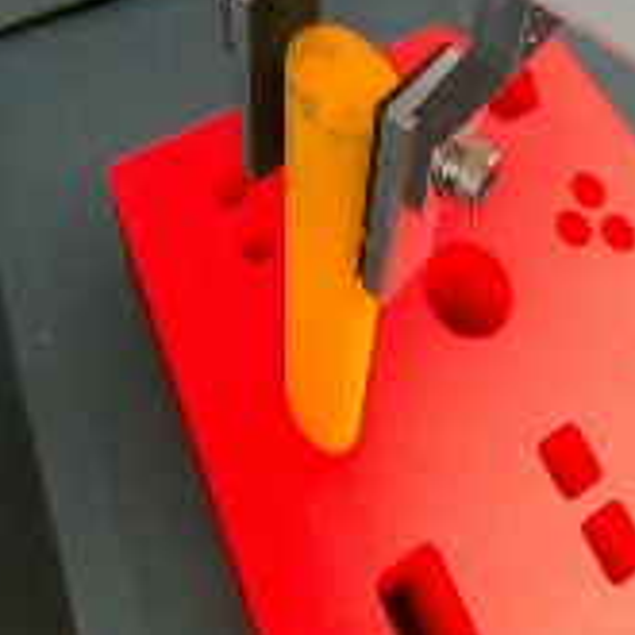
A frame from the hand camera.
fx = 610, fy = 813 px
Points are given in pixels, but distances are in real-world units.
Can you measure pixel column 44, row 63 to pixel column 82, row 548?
roughly 22.3 centimetres
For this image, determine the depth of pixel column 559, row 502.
It's 21.3 centimetres away.
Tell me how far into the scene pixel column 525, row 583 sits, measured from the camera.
Looks like 20.1 centimetres.
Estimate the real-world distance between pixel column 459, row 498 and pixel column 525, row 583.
Looks like 2.9 centimetres.
